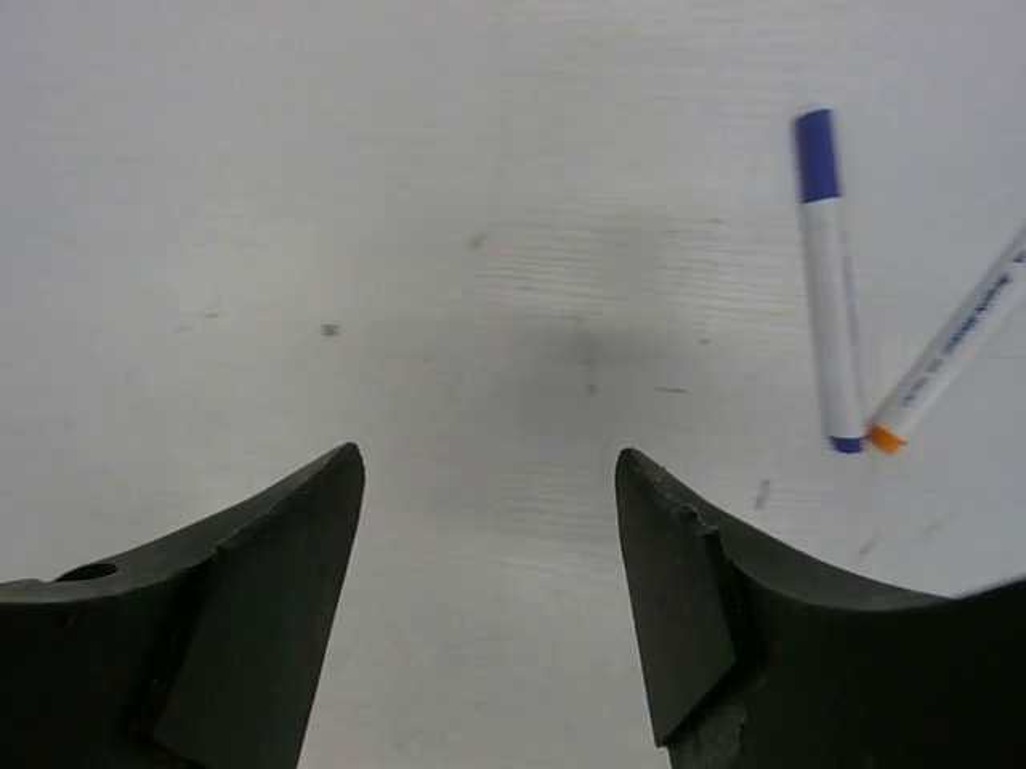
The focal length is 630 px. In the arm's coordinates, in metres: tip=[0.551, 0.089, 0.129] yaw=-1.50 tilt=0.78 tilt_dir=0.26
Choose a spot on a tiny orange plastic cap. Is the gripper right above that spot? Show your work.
Tiny orange plastic cap: at (885, 441)
Spot straight below the gripper: (548, 403)
Error right in the image: about 0.128 m
Error up in the image: about -0.010 m
Image right, in the arm's axes = (cos(yaw), sin(yaw)) = (cos(-1.50), sin(-1.50)) = (0.071, -0.997)
Image up, in the arm's axes = (-sin(yaw), cos(yaw)) = (0.997, 0.071)
Move = error right * image right + error up * image up = 0.128 * (0.071, -0.997) + (-0.010) * (0.997, 0.071) = (-0.001, -0.128) m
New position = tip + move = (0.551, 0.089) + (-0.001, -0.128) = (0.550, -0.039) m
Length of the move = sqrt((-0.001)^2 + (-0.128)^2) = 0.128 m
Lined up (within 0.02 m)? 0.128 >= 0.02, so no
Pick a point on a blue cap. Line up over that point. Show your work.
Blue cap: at (813, 128)
Spot straight below the gripper: (548, 403)
Error right in the image: about 0.092 m
Error up in the image: about 0.102 m
Image right, in the arm's axes = (cos(yaw), sin(yaw)) = (cos(-1.50), sin(-1.50)) = (0.071, -0.997)
Image up, in the arm's axes = (-sin(yaw), cos(yaw)) = (0.997, 0.071)
Move = error right * image right + error up * image up = 0.092 * (0.071, -0.997) + 0.102 * (0.997, 0.071) = (0.108, -0.084) m
New position = tip + move = (0.551, 0.089) + (0.108, -0.084) = (0.659, 0.005) m
Length of the move = sqrt(0.108^2 + (-0.084)^2) = 0.137 m
Lined up to begin with (within 0.02 m)? 0.137 >= 0.02, so no
